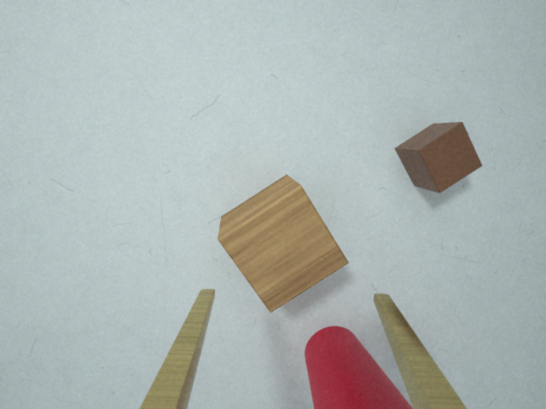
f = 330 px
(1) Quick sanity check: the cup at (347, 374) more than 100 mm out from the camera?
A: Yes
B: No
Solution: A
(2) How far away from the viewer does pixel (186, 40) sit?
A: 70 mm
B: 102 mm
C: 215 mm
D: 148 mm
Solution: C
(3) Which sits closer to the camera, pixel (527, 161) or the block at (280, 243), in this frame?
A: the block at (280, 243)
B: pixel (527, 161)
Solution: A
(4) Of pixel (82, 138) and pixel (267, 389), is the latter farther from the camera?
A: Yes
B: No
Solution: A
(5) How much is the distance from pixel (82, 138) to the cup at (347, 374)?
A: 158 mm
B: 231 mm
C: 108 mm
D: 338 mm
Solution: B
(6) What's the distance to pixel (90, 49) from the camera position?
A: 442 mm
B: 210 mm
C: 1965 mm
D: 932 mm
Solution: B
